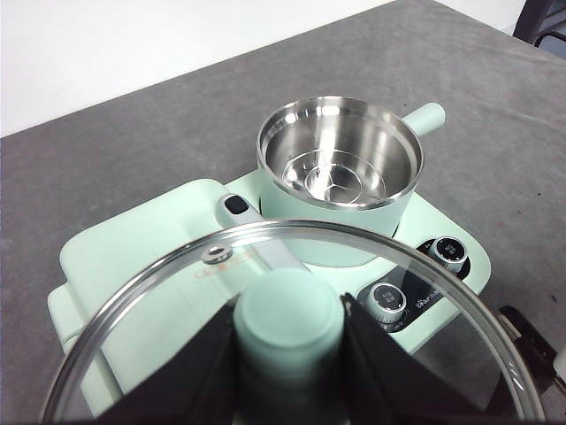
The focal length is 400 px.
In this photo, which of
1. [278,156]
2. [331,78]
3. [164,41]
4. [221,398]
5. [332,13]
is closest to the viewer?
[221,398]

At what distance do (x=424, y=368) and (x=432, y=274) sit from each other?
93 millimetres

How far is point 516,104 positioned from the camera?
0.682 metres

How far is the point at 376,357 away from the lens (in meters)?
0.084

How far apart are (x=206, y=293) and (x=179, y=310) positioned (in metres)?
0.025

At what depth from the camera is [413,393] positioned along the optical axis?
2.83 inches

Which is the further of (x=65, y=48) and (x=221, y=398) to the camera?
(x=65, y=48)

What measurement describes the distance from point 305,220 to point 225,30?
62.3 centimetres

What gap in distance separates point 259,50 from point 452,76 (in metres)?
0.358

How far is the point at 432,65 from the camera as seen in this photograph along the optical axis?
752 mm

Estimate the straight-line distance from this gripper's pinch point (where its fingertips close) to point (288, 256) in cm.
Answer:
14.7

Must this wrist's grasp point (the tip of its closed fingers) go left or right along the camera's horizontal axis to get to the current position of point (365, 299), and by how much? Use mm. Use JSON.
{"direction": "right", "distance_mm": 67}

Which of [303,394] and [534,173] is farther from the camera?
[534,173]

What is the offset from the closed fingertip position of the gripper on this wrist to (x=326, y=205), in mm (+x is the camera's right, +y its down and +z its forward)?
(30, -36, 212)

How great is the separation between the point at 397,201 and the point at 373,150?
0.103 meters

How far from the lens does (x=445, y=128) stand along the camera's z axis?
0.632 meters

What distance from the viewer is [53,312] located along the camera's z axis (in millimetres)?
331

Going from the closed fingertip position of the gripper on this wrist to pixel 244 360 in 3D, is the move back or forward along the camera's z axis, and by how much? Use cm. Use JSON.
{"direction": "back", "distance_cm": 1.9}

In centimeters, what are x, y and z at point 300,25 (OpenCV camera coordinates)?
(2.1, -37.5, 80.6)

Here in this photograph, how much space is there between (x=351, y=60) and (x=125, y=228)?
55.2cm

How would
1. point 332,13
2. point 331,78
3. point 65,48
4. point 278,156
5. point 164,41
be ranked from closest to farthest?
point 278,156, point 65,48, point 164,41, point 331,78, point 332,13

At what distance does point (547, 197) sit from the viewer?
545 millimetres

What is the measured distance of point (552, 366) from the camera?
0.280 meters

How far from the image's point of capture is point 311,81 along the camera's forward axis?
70.3cm

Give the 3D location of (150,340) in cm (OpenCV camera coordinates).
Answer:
(-10.6, 9.7, 30.7)

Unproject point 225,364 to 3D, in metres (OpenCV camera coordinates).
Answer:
(-0.015, 0.035, 0.093)
